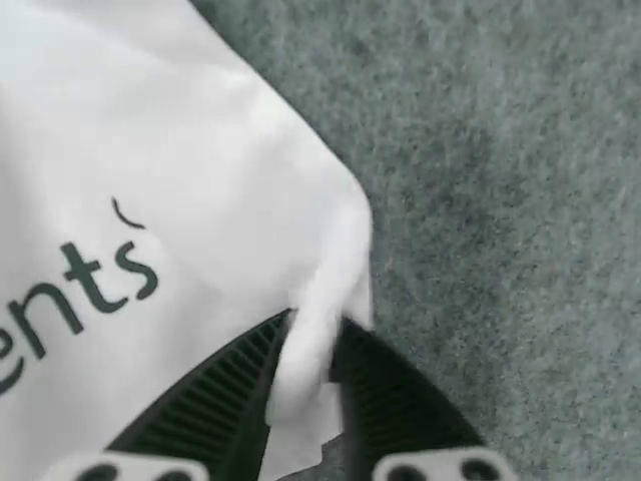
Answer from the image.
Query: Depth-wise, how much farther is pixel 135,382 than pixel 471,458?
Result: 3.0 cm
Query: What's the z-distance of pixel 407,411 from the camera?
Result: 8.9 cm
Query: Need depth of pixel 287,118 from the camera.
Result: 10.6 cm
Query: Depth estimate for pixel 82,122, please.
Result: 9.5 cm
Query: How far does the camera sit from pixel 58,286?
Result: 9.6 cm
Query: What is the true 3D distance from pixel 287,118 to pixel 82,122?
Result: 4.4 cm
